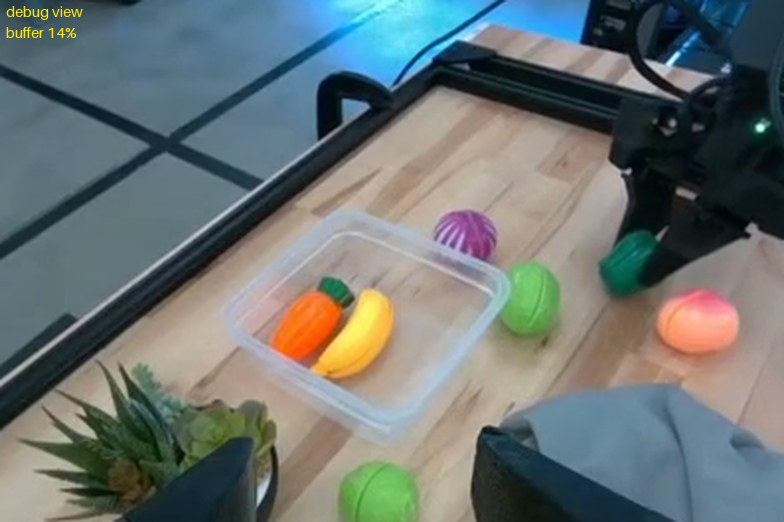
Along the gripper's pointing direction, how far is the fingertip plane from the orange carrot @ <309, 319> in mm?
391
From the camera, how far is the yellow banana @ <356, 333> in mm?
503
